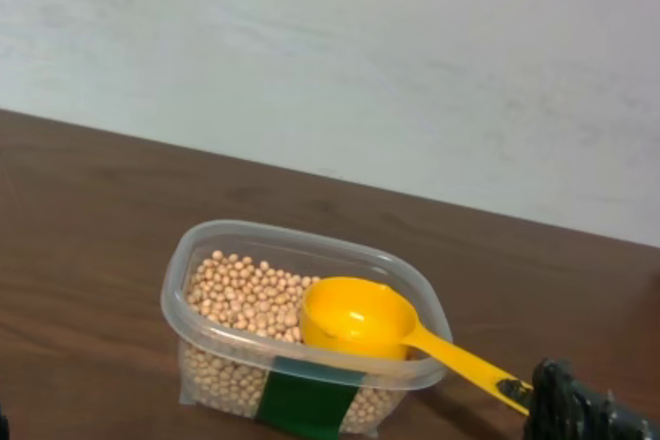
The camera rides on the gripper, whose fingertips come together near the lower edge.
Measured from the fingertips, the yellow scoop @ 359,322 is 21 centimetres away.
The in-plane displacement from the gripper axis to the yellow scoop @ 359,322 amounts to 6 centimetres to the right and 9 centimetres down.
